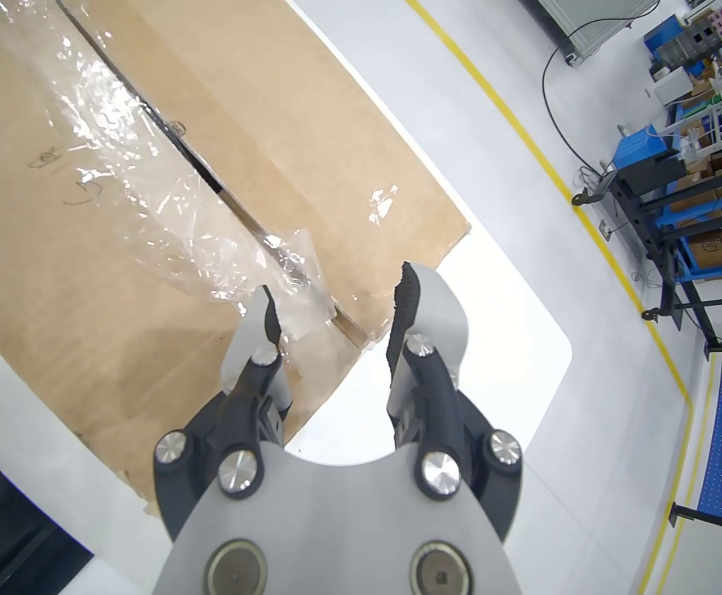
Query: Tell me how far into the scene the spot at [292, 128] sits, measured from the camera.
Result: 15.8 centimeters.
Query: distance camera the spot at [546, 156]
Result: 159.6 centimeters.
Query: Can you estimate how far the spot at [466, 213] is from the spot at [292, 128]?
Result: 33.1 centimeters.
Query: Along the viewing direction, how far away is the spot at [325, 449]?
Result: 29.4 centimeters.
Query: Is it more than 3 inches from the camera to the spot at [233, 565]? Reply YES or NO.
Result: NO.
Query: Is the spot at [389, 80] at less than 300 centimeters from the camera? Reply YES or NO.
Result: YES.
